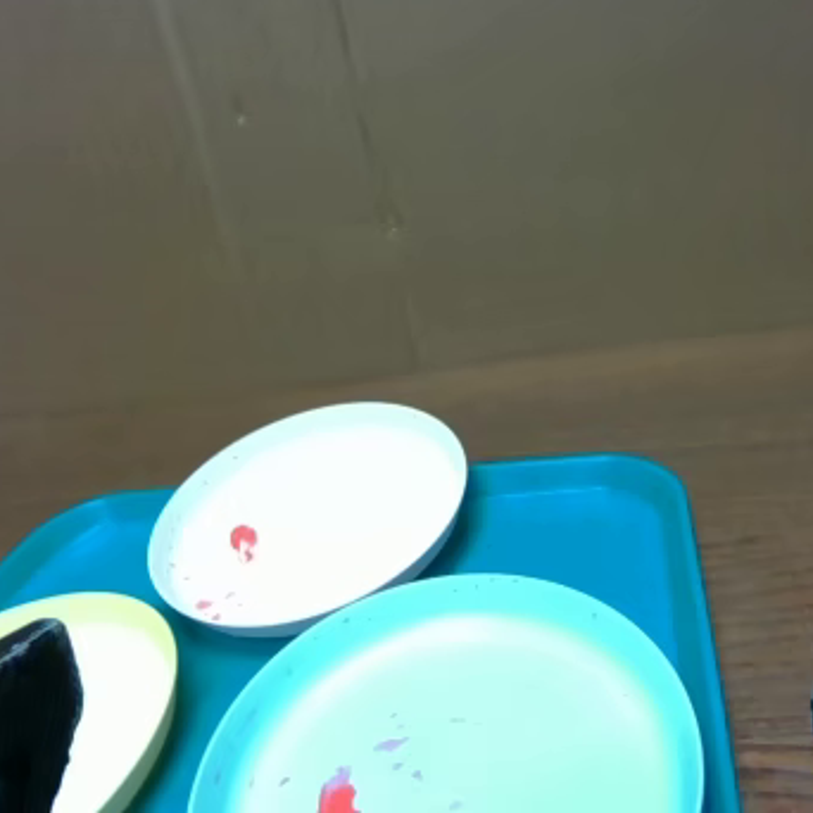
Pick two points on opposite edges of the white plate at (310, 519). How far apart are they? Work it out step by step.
Physical span ≈ 18.4 cm
Edges: (155, 587), (458, 445)
Span in the image = √((458 − 155)² + (587 − 445)²) = 335 px
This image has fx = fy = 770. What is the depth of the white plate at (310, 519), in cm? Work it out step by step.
Depth = focal length × physical span / span in the image = 770 × 18.4 / 335 = 42.3 cm
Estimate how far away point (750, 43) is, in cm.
51.6
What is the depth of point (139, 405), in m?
0.72
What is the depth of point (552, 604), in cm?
33.8
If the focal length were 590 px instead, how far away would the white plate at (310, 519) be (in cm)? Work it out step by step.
Depth = focal length × physical span / span in the image = 590 × 18.4 / 335 = 32.4 cm
